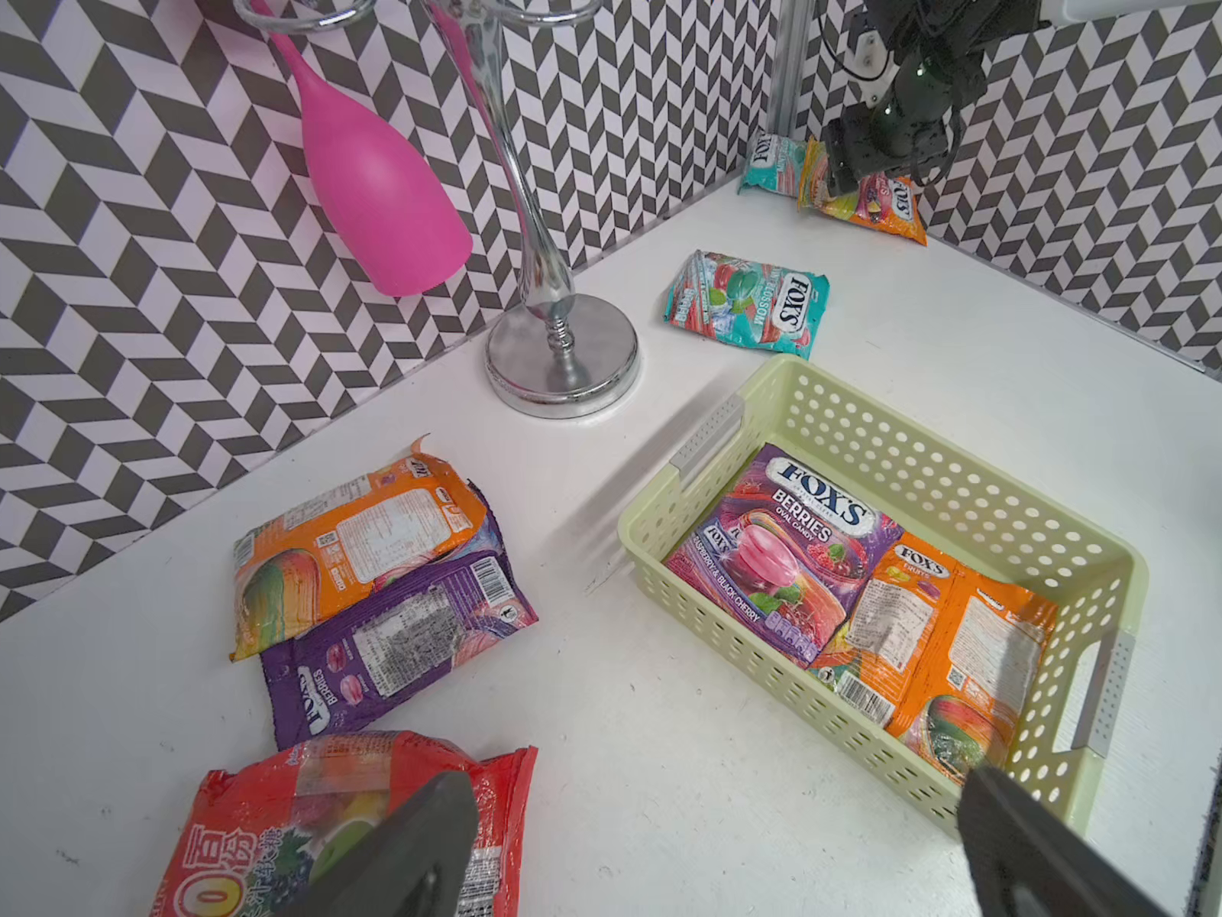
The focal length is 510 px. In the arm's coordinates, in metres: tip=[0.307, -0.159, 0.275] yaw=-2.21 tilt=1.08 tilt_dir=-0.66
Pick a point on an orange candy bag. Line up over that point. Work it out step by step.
Orange candy bag: at (391, 520)
Spot straight below the gripper: (678, 845)
Gap right in the image ≈ -0.205 m
Gap up in the image ≈ 0.179 m
Image right, in the arm's axes = (cos(yaw), sin(yaw)) = (cos(-2.21), sin(-2.21)) = (-0.597, -0.803)
Image up, in the arm's axes = (-sin(yaw), cos(yaw)) = (0.803, -0.597)
Move = gap right × image right + gap up × image up = -0.205 × (-0.597, -0.803) + 0.179 × (0.803, -0.597) = (0.266, 0.058) m
New position = tip + move = (0.307, -0.159) + (0.266, 0.058) = (0.573, -0.101) m
Length of the move = √(0.266² + 0.058²) = 0.272 m
Already lined up (within 0.02 m)? 0.272 ≥ 0.02, so no
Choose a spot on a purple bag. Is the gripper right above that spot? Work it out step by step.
Purple bag: at (381, 651)
Spot straight below the gripper: (678, 845)
Gap right in the image ≈ -0.199 m
Gap up in the image ≈ 0.100 m
Image right, in the arm's axes = (cos(yaw), sin(yaw)) = (cos(-2.21), sin(-2.21)) = (-0.597, -0.803)
Image up, in the arm's axes = (-sin(yaw), cos(yaw)) = (0.803, -0.597)
Move = gap right × image right + gap up × image up = -0.199 × (-0.597, -0.803) + 0.100 × (0.803, -0.597) = (0.199, 0.100) m
New position = tip + move = (0.307, -0.159) + (0.199, 0.100) = (0.506, -0.059) m
Length of the move = √(0.199² + 0.100²) = 0.223 m
Lined up (within 0.02 m)? 0.223 ≥ 0.02, so no
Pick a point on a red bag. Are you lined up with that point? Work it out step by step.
Red bag: at (279, 816)
Spot straight below the gripper: (678, 845)
Gap right in the image ≈ -0.207 m
Gap up in the image ≈ 0.010 m
Image right, in the arm's axes = (cos(yaw), sin(yaw)) = (cos(-2.21), sin(-2.21)) = (-0.597, -0.803)
Image up, in the arm's axes = (-sin(yaw), cos(yaw)) = (0.803, -0.597)
Move = gap right × image right + gap up × image up = -0.207 × (-0.597, -0.803) + 0.010 × (0.803, -0.597) = (0.132, 0.160) m
New position = tip + move = (0.307, -0.159) + (0.132, 0.160) = (0.439, 0.001) m
Length of the move = √(0.132² + 0.160²) = 0.207 m
Lined up (within 0.02 m)? 0.207 ≥ 0.02, so no
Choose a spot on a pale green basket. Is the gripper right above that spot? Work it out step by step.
Pale green basket: at (977, 513)
Spot straight below the gripper: (678, 845)
Gap right in the image ≈ 0.222 m
Gap up in the image ≈ 0.195 m
Image right, in the arm's axes = (cos(yaw), sin(yaw)) = (cos(-2.21), sin(-2.21)) = (-0.597, -0.803)
Image up, in the arm's axes = (-sin(yaw), cos(yaw)) = (0.803, -0.597)
Move = gap right × image right + gap up × image up = 0.222 × (-0.597, -0.803) + 0.195 × (0.803, -0.597) = (0.024, -0.295) m
New position = tip + move = (0.307, -0.159) + (0.024, -0.295) = (0.331, -0.454) m
Length of the move = √(0.024² + (-0.295)²) = 0.296 m
Lined up (within 0.02 m)? 0.296 ≥ 0.02, so no
